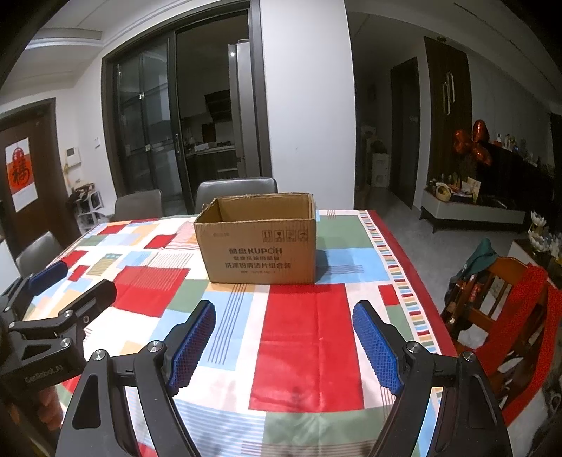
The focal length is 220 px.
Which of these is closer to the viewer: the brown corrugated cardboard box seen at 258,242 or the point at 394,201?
brown corrugated cardboard box seen at 258,242
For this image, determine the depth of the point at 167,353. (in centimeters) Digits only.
7.2
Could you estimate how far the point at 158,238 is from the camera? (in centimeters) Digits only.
68.2
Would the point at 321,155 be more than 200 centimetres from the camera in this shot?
No
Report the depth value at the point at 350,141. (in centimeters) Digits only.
131.3
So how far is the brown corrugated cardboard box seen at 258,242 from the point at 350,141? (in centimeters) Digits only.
124.6
